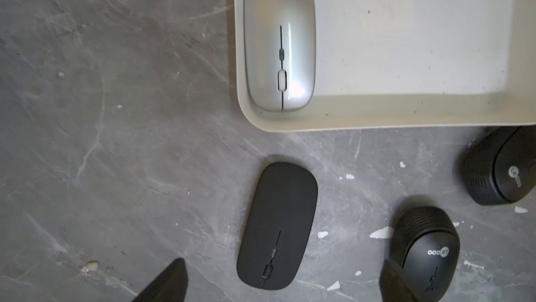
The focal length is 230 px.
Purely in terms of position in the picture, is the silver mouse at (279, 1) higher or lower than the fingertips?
higher
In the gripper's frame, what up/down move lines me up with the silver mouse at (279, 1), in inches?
up 3.8 in
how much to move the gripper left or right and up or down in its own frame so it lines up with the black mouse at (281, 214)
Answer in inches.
right 0.1 in, then down 2.5 in
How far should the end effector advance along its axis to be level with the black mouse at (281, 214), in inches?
~4.0 in
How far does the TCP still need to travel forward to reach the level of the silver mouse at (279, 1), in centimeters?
~14.9 cm
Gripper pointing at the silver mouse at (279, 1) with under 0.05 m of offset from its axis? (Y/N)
N
